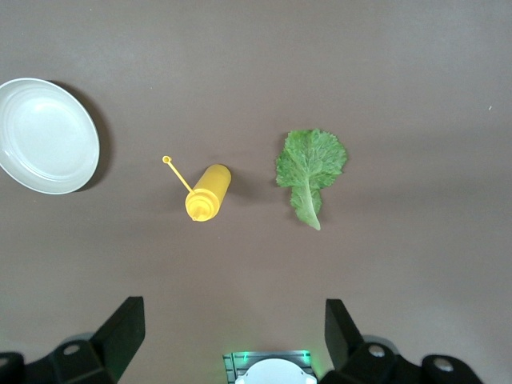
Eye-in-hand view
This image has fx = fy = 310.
In the wrist cam, what up/down offset separates the end effector's pointing axis from the green lettuce leaf? No need to be exact.
3 inches up
Q: how far are the fingertips from the yellow squeeze bottle? No need to be exact.
10 inches
How far do I shift left or right to line up with the green lettuce leaf? No need to be exact.
4 inches to the right
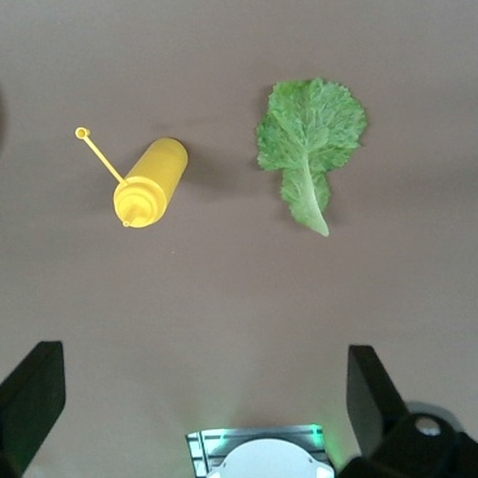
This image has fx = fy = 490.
In the wrist cam, what up/down offset separates the end effector's pointing axis from the leaf? No need to be exact.
3 inches up
Q: how far are the fingertips from the yellow squeeze bottle? No need to be exact.
10 inches
How far do I shift left or right to line up with the leaf? No need to be exact.
4 inches to the right
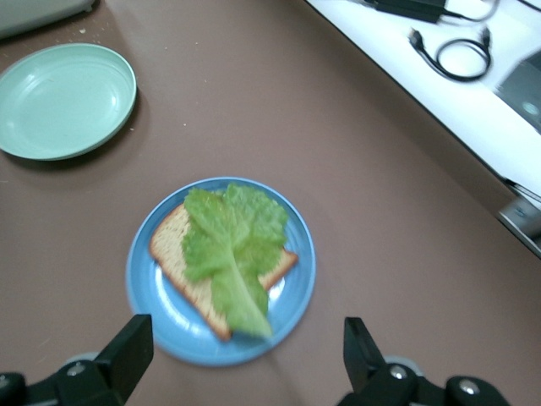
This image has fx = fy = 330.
Q: how far are the fingertips from the lettuce? No need to be exact.
6 inches
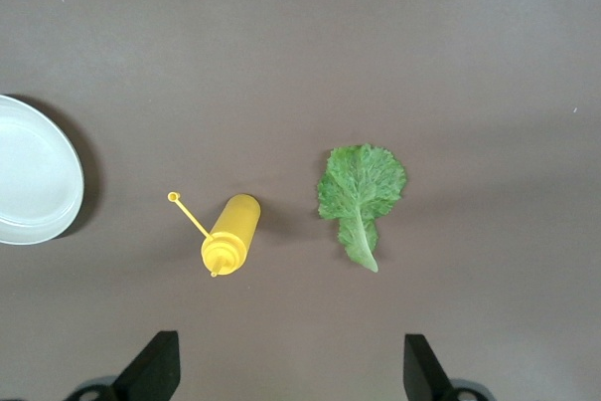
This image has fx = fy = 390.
Q: how far are the fingertips from the green lettuce leaf? No need to be exact.
14 inches
